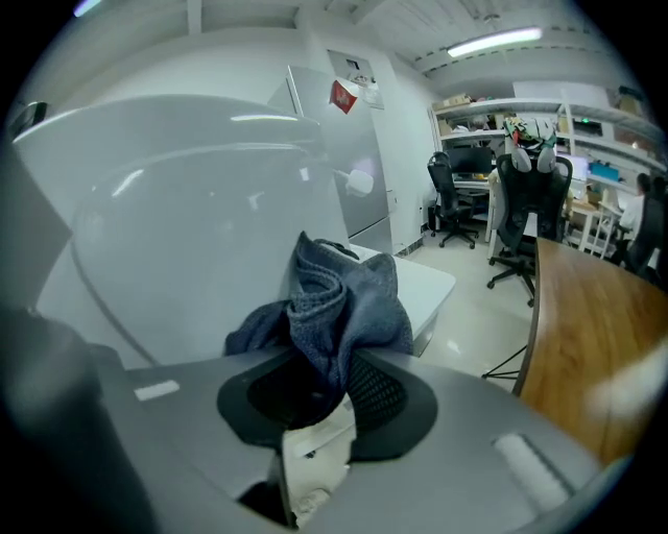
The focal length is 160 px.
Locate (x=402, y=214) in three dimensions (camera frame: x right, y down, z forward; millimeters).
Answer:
(739, -543, 1555)

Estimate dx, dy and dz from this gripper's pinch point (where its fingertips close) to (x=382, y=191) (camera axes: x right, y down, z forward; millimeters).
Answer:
(314, -512, 795)

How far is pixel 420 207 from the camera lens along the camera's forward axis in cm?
178.8

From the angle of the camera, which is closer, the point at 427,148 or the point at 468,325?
the point at 468,325

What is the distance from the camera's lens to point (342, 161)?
0.651m

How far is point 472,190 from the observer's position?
152.0 centimetres

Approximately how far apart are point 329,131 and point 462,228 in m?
2.144

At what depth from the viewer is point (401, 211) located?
153.8 cm

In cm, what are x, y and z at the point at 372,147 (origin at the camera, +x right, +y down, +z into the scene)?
(22.2, -67.0, 75.9)

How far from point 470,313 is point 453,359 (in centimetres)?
41.1

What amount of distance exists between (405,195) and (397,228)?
39.8cm

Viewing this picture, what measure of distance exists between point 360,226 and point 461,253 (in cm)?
149.0

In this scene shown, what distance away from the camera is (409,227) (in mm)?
1689

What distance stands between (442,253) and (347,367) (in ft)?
6.498

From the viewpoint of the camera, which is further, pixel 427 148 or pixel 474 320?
pixel 427 148

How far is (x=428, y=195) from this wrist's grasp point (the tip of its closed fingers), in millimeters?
2558

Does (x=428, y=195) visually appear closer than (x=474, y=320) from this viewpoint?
No

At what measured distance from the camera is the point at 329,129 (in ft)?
1.847

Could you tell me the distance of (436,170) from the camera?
1425 mm

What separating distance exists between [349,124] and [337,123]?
0.271 ft

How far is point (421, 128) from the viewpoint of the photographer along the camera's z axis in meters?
1.572

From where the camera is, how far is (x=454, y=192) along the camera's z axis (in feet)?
4.515

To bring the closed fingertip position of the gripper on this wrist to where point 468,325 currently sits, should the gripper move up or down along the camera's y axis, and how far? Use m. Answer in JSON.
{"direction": "down", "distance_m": 0.365}

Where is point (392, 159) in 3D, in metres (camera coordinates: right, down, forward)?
(0.581, -1.031, 1.302)
